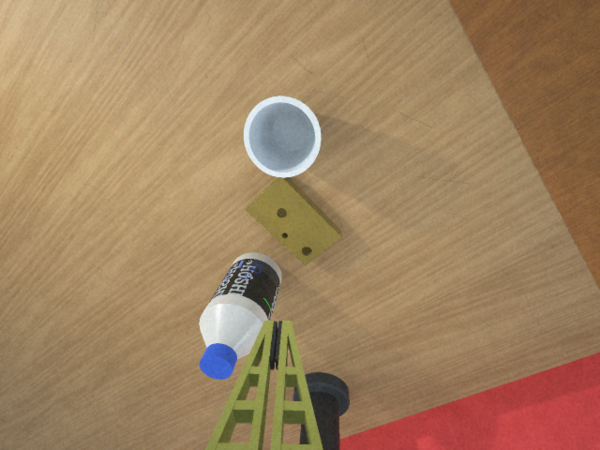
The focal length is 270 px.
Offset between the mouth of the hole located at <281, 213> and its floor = 0.5 cm
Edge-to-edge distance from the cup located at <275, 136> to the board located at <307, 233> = 1.4 cm
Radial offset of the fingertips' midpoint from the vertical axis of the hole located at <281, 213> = 4.8 cm
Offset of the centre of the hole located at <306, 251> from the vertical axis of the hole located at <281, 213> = 5.5 cm
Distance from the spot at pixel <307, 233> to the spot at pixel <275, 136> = 11.1 cm
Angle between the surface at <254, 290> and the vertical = 0 degrees
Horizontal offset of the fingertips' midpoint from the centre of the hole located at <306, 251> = 8.2 cm
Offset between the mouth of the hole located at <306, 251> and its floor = 0.7 cm
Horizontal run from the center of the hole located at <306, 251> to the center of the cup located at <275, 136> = 13.3 cm
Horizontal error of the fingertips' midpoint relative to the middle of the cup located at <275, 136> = 5.6 cm
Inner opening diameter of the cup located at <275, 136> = 5.7 cm
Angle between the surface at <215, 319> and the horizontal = 52 degrees
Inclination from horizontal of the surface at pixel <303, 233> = 0 degrees
